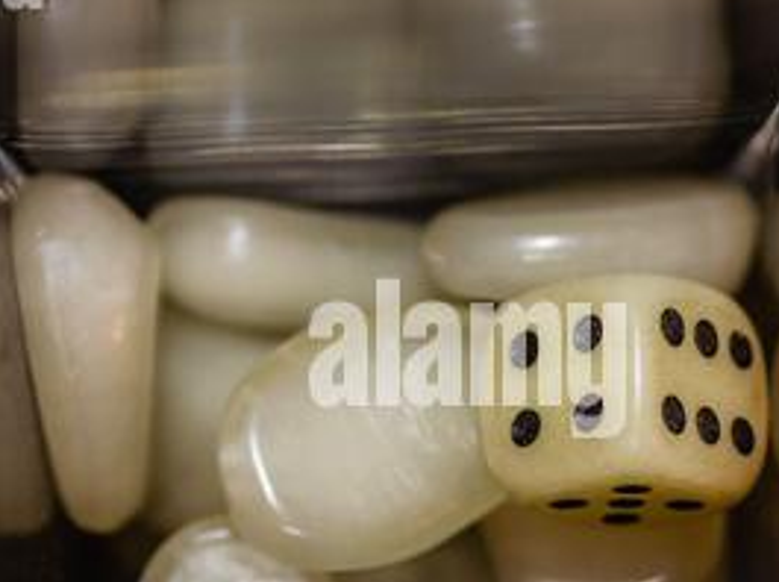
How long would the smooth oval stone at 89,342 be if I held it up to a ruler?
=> About 2.4 cm, I think.
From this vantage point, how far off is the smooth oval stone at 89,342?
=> I'd say 14.2 cm.
